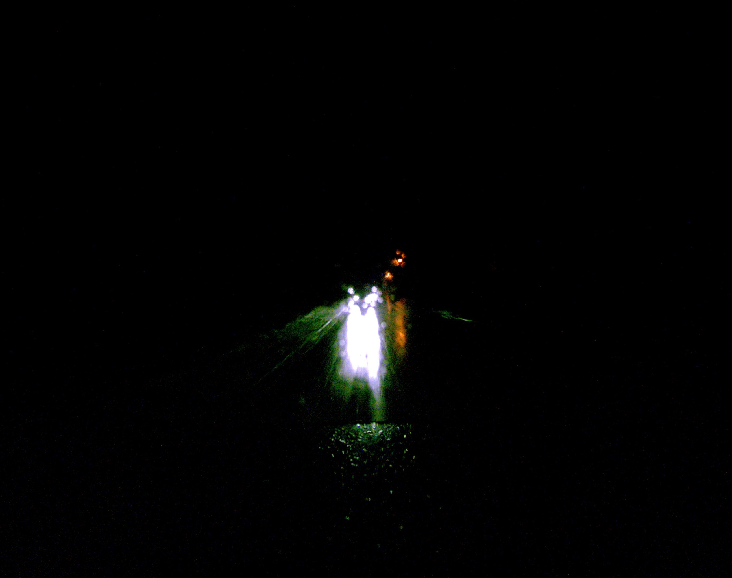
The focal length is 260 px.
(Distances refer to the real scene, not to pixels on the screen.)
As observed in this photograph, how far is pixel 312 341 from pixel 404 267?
146 ft

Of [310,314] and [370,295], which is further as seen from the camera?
[370,295]

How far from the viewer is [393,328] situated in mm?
11068

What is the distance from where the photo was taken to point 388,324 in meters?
12.2

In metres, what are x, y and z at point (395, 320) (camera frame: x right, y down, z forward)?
(1.55, 1.54, 14.02)

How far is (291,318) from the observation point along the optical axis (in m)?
14.3

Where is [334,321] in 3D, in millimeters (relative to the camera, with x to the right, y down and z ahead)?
(-1766, 1601, 13865)

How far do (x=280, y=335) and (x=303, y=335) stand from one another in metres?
0.81

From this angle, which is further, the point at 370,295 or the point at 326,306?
the point at 370,295

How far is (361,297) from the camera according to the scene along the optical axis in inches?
1017

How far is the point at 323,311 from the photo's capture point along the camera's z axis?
60.6 feet

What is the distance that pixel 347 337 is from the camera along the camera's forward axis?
9262 mm

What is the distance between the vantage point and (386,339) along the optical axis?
8672mm

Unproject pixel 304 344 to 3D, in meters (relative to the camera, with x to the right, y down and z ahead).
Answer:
(-1.90, 1.59, 7.77)

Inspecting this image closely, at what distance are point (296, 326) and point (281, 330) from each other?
156cm

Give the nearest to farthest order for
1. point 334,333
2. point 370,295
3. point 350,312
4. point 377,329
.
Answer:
point 334,333 < point 377,329 < point 350,312 < point 370,295

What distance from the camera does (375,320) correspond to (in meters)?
14.1

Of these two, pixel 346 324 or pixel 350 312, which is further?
pixel 350 312

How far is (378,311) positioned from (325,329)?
879 centimetres

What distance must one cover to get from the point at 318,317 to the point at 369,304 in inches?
498

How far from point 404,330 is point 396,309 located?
1038cm

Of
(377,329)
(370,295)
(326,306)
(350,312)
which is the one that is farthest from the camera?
(370,295)

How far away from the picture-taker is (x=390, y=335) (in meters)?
9.33
